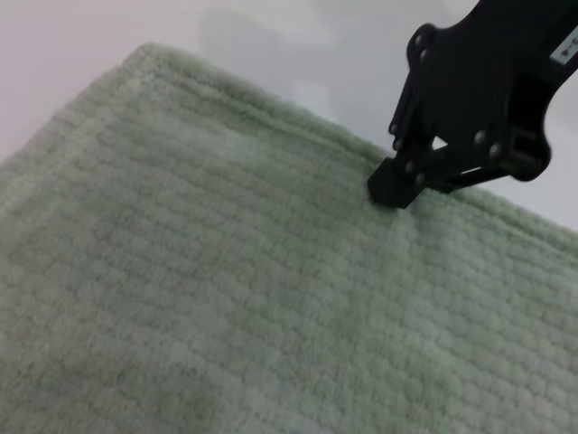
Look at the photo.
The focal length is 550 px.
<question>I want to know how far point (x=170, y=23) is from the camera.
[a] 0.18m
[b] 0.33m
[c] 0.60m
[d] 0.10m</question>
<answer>b</answer>
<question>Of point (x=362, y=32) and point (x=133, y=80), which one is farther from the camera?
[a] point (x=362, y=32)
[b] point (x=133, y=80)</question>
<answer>a</answer>
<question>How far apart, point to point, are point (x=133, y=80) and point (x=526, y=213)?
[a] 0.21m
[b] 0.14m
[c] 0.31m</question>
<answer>a</answer>
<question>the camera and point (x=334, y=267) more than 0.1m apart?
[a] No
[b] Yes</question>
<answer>b</answer>
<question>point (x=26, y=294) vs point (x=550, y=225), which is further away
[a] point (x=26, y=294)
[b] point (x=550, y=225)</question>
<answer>b</answer>
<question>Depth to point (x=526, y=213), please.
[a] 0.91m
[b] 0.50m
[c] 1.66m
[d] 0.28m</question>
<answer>d</answer>
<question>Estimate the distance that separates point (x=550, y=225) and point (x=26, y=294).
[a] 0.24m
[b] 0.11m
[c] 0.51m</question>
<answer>a</answer>
